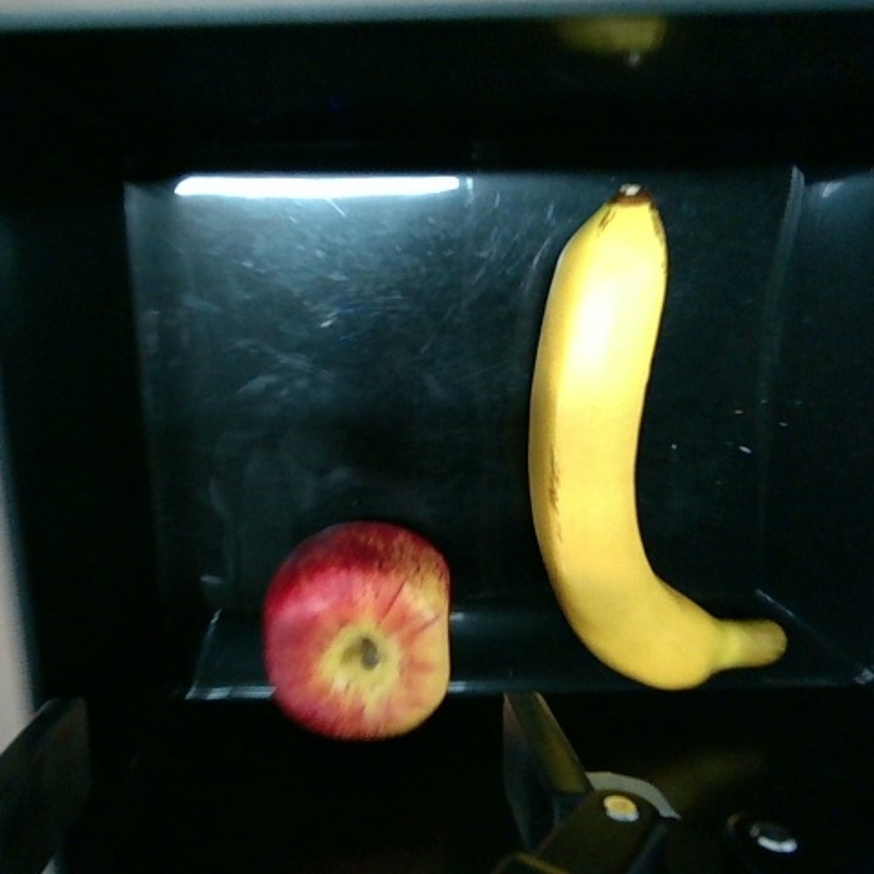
Operator: The apple at (359, 632): nearer than 3 centimetres to the end effector's fingertips? Reply YES or NO.
Robot: NO
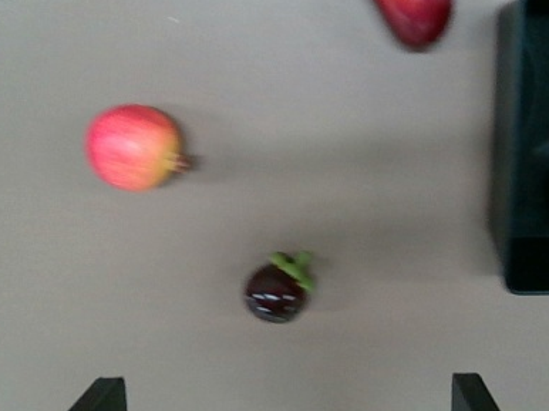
Operator: The small dark fruit at (278, 290): nearer than 27 centimetres to the end effector's fingertips? Reply YES or NO.
Robot: NO
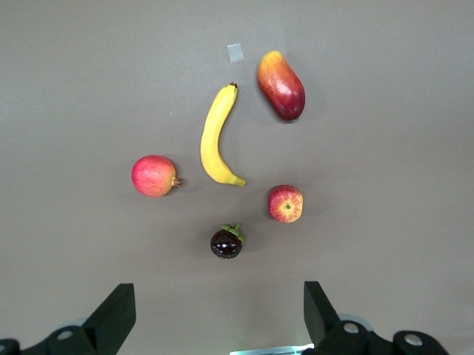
Operator: The banana: nearer than 80 centimetres to the end effector's fingertips? Reply YES or NO.
Robot: YES
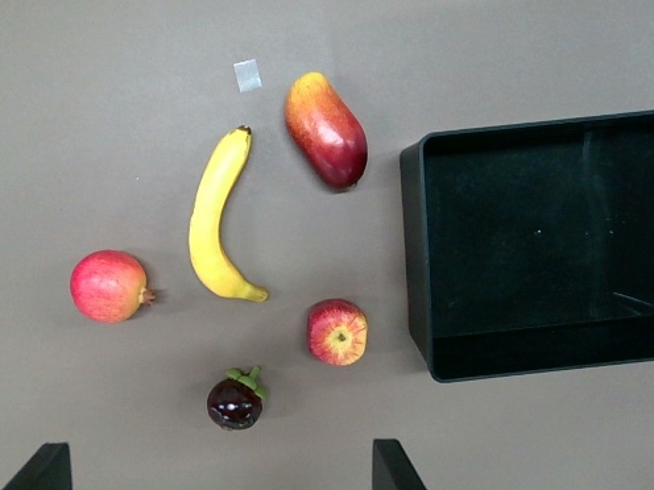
Operator: The black open-top box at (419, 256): nearer than 20 centimetres to the end effector's fingertips? Reply YES or NO.
Robot: NO
